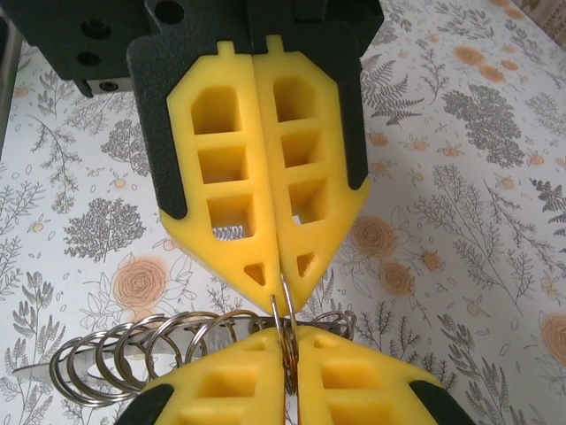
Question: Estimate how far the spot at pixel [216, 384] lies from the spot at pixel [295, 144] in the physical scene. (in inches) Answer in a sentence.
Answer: The distance of the spot at pixel [295, 144] from the spot at pixel [216, 384] is about 2.2 inches.

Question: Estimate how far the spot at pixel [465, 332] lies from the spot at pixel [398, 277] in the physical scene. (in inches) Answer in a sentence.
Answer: The distance of the spot at pixel [398, 277] from the spot at pixel [465, 332] is about 2.5 inches.

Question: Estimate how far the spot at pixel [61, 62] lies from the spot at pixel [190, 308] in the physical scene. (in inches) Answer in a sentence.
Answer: The distance of the spot at pixel [190, 308] from the spot at pixel [61, 62] is about 7.9 inches.

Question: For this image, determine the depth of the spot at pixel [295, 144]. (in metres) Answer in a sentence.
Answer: From the viewpoint of this photo, the spot at pixel [295, 144] is 0.086 metres away.

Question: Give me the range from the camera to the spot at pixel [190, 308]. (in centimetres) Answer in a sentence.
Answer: Seen from the camera, the spot at pixel [190, 308] lies at a depth of 25.7 centimetres.

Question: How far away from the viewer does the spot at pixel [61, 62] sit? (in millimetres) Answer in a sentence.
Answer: The distance between the lens and the spot at pixel [61, 62] is 92 millimetres.

